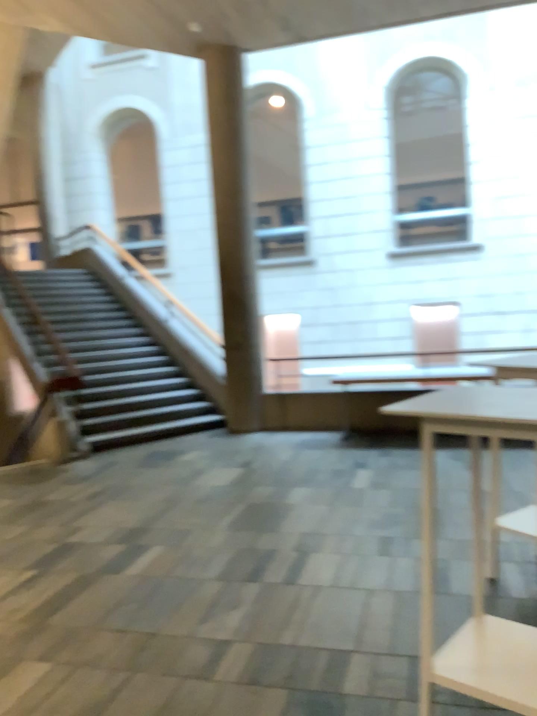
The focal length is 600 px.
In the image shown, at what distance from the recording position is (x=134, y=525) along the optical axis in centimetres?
440

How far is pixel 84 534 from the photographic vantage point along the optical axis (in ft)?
14.1

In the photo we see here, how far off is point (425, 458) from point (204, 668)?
1.41 meters

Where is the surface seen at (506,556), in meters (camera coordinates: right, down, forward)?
(1.27, 1.08, 3.25)

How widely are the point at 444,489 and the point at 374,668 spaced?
2255 millimetres

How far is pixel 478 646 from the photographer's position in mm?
2131

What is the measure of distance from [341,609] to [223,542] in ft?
3.84

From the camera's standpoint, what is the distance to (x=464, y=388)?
2027 mm

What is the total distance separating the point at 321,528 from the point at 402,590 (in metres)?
1.01

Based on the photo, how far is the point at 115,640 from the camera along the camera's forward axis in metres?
2.85

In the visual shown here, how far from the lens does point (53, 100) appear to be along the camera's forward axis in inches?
137

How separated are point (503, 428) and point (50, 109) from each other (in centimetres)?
305

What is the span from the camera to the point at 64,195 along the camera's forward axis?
3.31 meters

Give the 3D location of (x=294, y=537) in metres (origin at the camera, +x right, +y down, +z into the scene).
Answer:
(0.16, 1.20, 3.99)

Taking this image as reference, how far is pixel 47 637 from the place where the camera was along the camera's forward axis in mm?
2926

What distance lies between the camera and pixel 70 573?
3.66 meters

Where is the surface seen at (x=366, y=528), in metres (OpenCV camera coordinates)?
(0.65, 1.16, 4.07)
